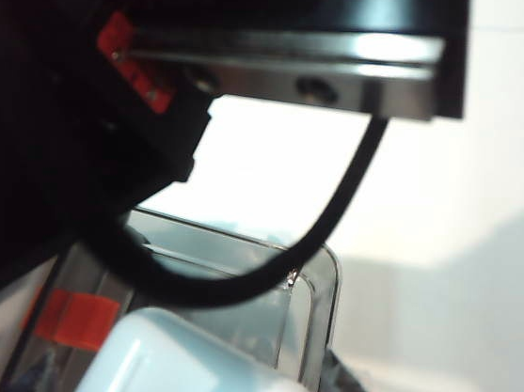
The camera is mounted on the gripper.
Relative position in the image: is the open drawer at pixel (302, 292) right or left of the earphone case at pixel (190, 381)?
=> Right.
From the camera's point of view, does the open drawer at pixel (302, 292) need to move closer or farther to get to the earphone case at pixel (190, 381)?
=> Closer.
